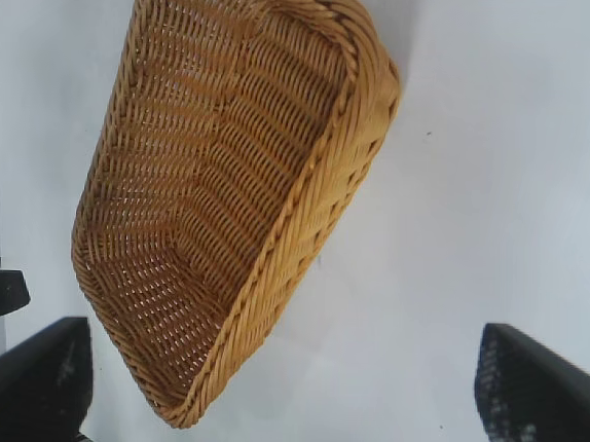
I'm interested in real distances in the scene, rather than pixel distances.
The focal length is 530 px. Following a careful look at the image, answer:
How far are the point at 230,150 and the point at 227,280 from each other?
10.1cm

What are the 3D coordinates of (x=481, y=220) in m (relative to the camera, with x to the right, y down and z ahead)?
(0.101, 0.000, 0.290)

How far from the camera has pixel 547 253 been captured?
270 millimetres

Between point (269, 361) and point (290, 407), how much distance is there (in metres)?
0.04

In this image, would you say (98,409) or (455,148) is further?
(98,409)

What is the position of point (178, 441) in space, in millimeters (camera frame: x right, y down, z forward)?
(-103, 194, 466)

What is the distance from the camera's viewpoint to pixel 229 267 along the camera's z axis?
1.349ft

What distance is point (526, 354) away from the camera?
0.10m

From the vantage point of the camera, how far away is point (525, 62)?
27.4 cm

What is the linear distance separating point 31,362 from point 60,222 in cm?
53.9

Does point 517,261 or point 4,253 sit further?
point 4,253

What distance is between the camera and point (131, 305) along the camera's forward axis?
0.39 meters

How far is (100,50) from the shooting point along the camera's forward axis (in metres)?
0.53

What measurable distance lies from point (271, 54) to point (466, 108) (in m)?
0.15

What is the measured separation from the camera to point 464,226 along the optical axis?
11.67 inches

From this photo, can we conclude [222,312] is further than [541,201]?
Yes

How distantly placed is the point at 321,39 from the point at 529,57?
0.13m

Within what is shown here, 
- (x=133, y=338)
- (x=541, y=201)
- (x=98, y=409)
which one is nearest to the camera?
(x=541, y=201)

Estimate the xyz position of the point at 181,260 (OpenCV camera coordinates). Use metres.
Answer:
(-0.094, 0.033, 0.435)

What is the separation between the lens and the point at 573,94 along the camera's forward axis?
0.854 feet

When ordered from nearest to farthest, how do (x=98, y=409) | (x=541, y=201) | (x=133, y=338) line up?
(x=541, y=201) → (x=133, y=338) → (x=98, y=409)

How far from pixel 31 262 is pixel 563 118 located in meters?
0.59

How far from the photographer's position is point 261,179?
1.270 feet
